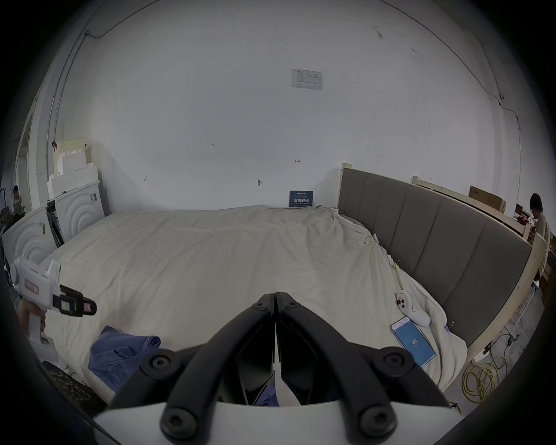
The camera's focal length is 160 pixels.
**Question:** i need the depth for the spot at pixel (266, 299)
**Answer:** It's roughly 9.6 cm from the lens.

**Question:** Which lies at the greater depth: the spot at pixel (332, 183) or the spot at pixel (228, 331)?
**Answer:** The spot at pixel (332, 183), I'd say.

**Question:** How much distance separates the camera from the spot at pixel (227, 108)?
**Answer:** Roughly 93.0 cm.

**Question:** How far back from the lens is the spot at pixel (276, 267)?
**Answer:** Roughly 53.3 cm from the viewpoint.

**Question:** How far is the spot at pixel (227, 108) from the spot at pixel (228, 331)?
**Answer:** It comes to 125.1 cm.

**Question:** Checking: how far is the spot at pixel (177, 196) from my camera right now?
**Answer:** 113.7 cm, roughly.

